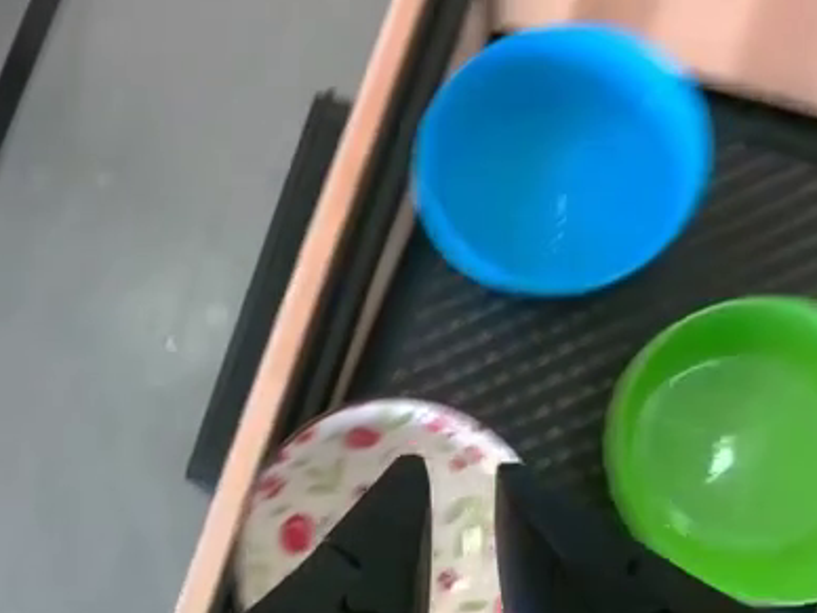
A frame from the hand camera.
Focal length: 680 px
If I flick the blue bowl located at column 561, row 150 sideways toward whichever left-or-right border of the image is closest, does it go left or right? Format: JSON
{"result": "right"}

Pushing it toward the image centre, which direction does the blue bowl located at column 561, row 150 go: left or right? Format: JSON
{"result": "left"}

